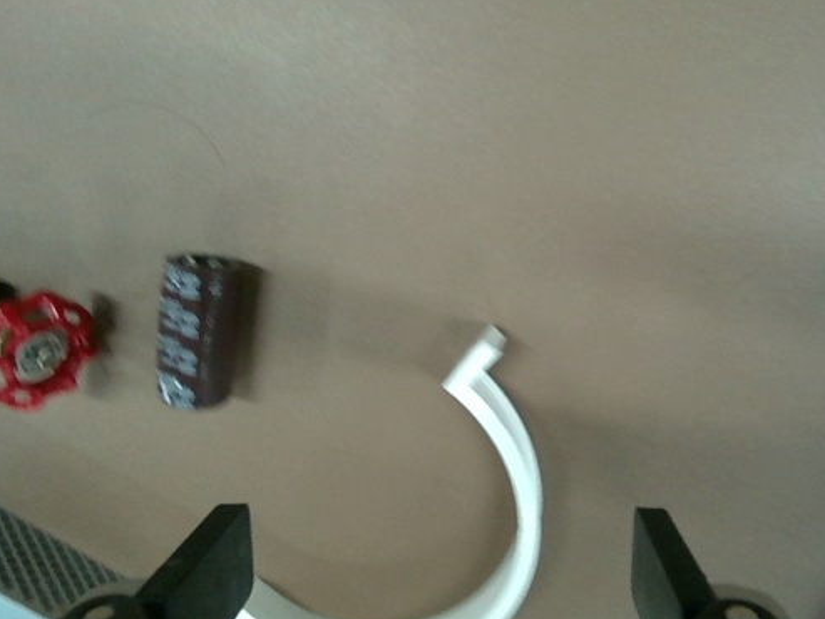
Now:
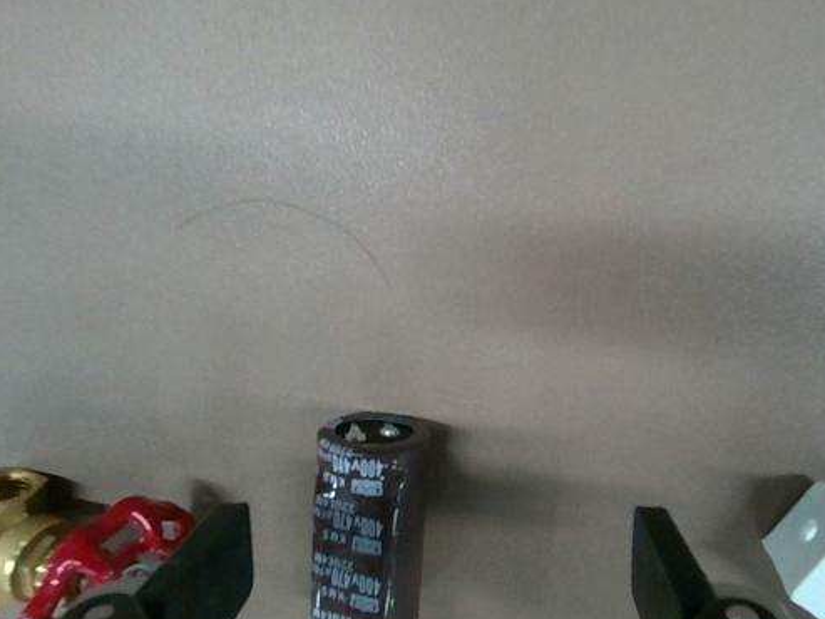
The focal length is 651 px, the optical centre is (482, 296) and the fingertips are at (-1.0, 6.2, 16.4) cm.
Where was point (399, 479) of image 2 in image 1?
[213, 291]
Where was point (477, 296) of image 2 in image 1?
[284, 183]
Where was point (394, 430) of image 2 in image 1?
[217, 263]
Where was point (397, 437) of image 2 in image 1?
[218, 267]
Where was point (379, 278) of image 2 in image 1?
[219, 165]
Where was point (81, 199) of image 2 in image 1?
[23, 90]
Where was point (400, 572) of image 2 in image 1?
[214, 352]
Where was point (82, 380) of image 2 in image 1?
[21, 216]
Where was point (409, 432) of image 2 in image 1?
[226, 265]
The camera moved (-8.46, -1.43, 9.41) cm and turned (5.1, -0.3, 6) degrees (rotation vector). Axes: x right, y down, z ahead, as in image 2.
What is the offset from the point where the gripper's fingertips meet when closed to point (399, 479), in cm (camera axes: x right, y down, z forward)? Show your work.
In image 1: (213, 291)
Lens distortion: small
Without the rotation = (213, 291) rotated by (-5.1, 0.3, -6) degrees = (220, 377)
Parallax in x = 220 − 399 = -179 px
Pixels from centre = 220 − 482 = -262 px
Depth = (focal length × move right − pixels from centre × move ahead) / parallax = (651 × (-8.46) − (-262) × 9.41) / (-179) = (-5507.46 − (-2465.42)) / (-179) = -3042.04 / (-179) = 17.0 cm
Right of the camera = (x − centre x) × depth / focal length = (399 − 482) × 17.0 / 651 = -2.2 cm
Down from the camera = (y − centre y) × depth / focal length = (479 − 296) × 17.0 / 651 = 4.8 cm
From the fingertips = (right, down, depth) − fingertips = (-2.2, 4.8, 17.0) − (-1.0, 6.2, 16.4) = (-1.2, -1.4, 0.6) cm
If I closed now, would that point be between the fingertips? maybe
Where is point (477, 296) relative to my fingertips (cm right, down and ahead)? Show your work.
In image 1: (284, 183)
Lens distortion: small
Without the rotation = (284, 183) rotated by (-5.1, 0.3, -6) degrees = (282, 263)
Parallax in x = 282 − 477 = -195 px
Pixels from centre = 282 − 482 = -200 px
Depth = (focal length × move right − pixels from centre × move ahead) / parallax = (651 × (-8.46) − (-200) × 9.41) / (-195) = (-5507.46 − (-1882)) / (-195) = -3625.46 / (-195) = 18.6 cm
Right of the camera = (x − centre x) × depth / focal length = (477 − 482) × 18.6 / 651 = -0.1 cm
Down from the camera = (y − centre y) × depth / focal length = (296 − 296) × 18.6 / 651 = 0.0 cm
From the fingertips = (right, down, depth) − fingertips = (-0.1, 0.0, 18.6) − (-1.0, 6.2, 16.4) = (0.9, -6.2, 2.2) cm
If I closed now, would that point be between the fingertips? no
